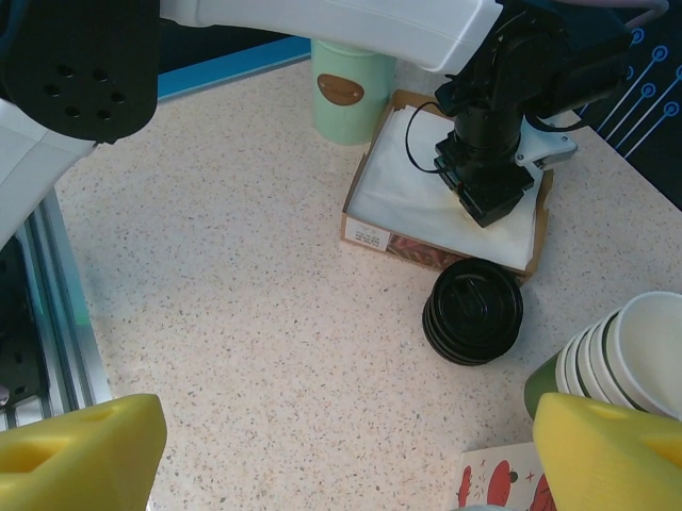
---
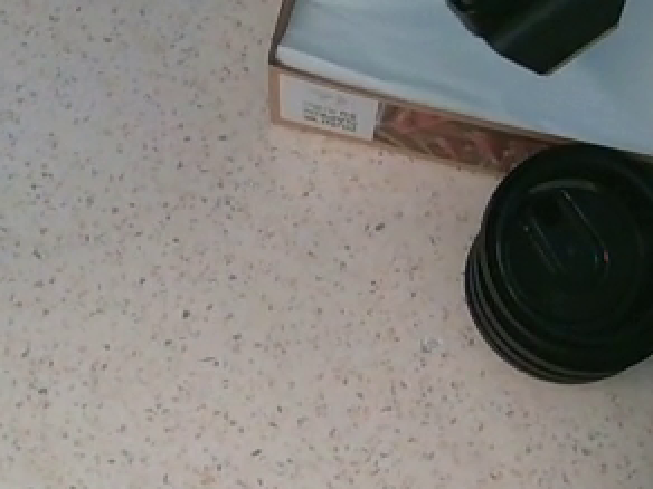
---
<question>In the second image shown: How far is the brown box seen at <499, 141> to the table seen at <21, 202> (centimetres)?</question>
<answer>Around 24.1 cm.</answer>
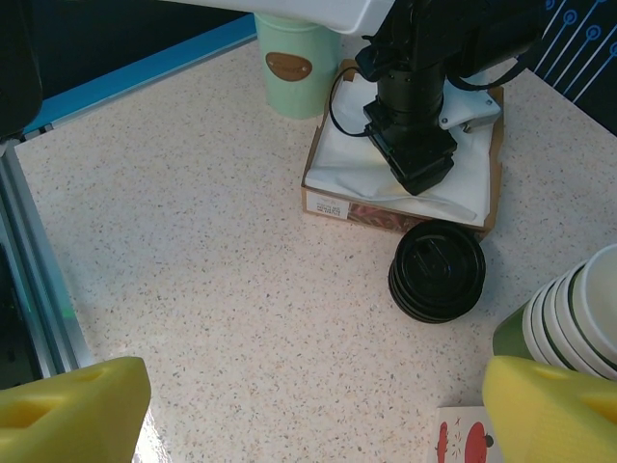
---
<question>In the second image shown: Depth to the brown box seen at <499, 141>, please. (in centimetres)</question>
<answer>Around 41.8 cm.</answer>
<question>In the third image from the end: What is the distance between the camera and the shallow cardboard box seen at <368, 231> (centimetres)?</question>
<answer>Around 45.8 cm.</answer>
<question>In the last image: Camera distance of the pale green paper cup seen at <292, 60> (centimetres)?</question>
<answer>Around 44.8 cm.</answer>
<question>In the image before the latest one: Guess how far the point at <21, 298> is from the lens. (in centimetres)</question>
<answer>Around 42.3 cm.</answer>
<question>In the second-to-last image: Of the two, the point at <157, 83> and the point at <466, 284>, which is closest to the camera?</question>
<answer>The point at <466, 284>.</answer>
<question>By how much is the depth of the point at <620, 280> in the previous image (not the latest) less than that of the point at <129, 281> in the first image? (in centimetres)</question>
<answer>7.3 cm.</answer>
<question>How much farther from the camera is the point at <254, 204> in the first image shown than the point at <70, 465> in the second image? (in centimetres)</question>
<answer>11.8 cm.</answer>
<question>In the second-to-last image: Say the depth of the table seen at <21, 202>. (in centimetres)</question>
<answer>Around 44.1 cm.</answer>
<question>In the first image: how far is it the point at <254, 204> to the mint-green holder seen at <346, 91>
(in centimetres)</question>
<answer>Around 17.6 cm.</answer>
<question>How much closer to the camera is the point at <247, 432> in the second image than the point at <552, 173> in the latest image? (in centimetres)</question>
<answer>8.1 cm.</answer>
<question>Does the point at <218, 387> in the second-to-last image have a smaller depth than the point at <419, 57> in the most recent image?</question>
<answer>No.</answer>
